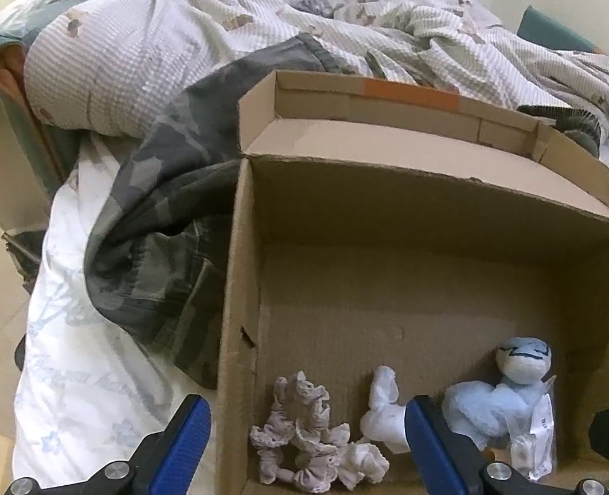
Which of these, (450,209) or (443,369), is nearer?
(450,209)

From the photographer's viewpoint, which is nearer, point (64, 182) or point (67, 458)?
point (67, 458)

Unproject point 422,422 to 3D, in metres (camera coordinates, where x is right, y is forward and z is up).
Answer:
(0.035, 0.091, -0.051)

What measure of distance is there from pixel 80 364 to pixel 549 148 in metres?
0.486

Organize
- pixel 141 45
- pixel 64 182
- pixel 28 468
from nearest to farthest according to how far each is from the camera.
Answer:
pixel 28 468 < pixel 141 45 < pixel 64 182

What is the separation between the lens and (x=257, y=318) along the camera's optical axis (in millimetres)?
234

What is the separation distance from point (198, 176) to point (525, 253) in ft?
0.901

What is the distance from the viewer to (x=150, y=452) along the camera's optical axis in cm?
7.5

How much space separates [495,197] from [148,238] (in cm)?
24.1

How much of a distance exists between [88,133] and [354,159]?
427 millimetres

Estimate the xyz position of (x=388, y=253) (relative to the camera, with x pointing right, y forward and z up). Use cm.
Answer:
(6.5, 27.1, -0.4)

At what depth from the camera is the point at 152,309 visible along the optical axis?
0.705ft

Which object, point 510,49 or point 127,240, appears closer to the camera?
point 127,240

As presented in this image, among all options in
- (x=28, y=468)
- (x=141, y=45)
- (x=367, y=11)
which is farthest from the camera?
(x=367, y=11)

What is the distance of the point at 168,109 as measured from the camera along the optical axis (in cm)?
29.6

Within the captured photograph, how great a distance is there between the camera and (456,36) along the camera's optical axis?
0.404m

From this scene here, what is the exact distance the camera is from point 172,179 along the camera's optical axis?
27.3 centimetres

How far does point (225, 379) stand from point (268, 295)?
0.398 feet

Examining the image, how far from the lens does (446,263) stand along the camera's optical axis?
0.888ft

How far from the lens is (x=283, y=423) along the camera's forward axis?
19.8 cm

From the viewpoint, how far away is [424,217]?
0.721 feet

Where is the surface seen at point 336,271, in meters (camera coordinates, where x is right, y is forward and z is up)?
(0.024, 0.264, -0.018)

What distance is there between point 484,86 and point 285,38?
25.1 cm
